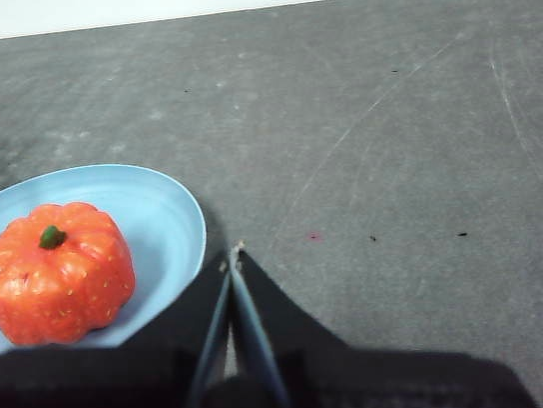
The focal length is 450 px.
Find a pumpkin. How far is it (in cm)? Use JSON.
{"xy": [57, 274], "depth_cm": 22.3}
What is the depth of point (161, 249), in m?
0.30
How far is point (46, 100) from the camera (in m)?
0.54
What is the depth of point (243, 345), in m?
0.10
